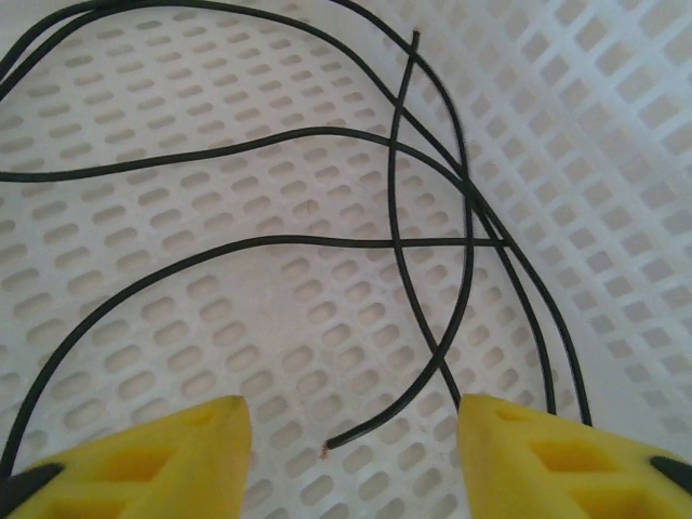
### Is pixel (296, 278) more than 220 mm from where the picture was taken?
Nope

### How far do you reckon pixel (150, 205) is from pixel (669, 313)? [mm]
Going straight from pixel (150, 205) to pixel (669, 313) covers 181 mm.

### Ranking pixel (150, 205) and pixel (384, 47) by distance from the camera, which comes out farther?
Comparing pixel (150, 205) with pixel (384, 47), the object at greater depth is pixel (384, 47).

